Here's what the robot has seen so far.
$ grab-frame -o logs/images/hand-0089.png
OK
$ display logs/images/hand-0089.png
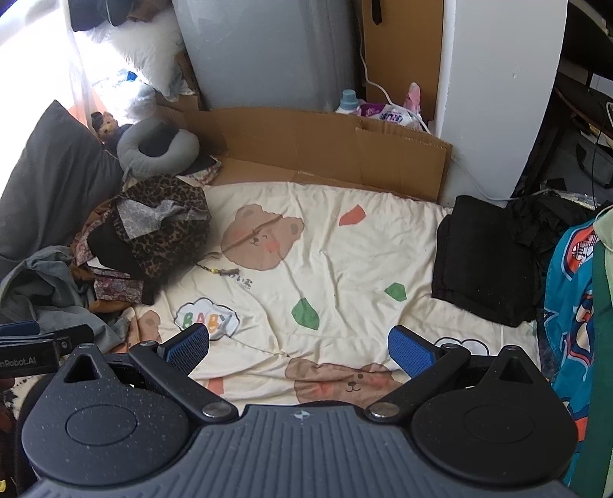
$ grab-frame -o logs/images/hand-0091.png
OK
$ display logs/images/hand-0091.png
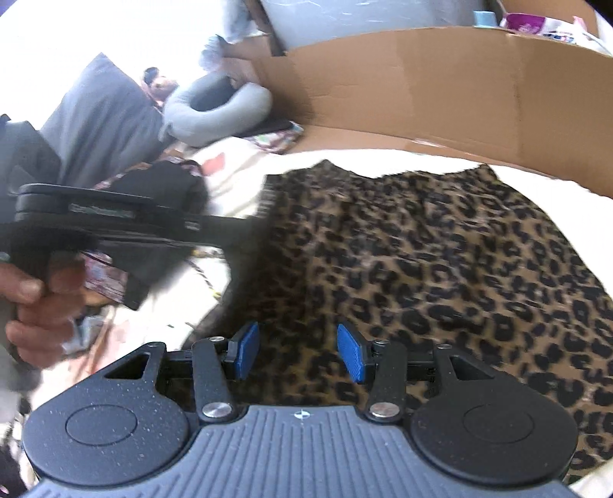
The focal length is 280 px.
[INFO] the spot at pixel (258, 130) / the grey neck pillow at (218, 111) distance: 0.114 m
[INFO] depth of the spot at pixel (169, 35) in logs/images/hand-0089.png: 0.623 m
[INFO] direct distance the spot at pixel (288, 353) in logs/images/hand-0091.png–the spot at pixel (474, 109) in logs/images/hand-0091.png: 0.451 m
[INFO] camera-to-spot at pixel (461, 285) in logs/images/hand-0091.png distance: 0.227 m
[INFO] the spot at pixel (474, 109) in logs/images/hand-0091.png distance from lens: 0.347 m
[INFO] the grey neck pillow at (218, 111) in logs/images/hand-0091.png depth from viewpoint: 0.613 m
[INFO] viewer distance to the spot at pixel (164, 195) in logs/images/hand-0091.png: 0.459 m
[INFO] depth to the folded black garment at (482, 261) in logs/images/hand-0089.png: 0.572 m
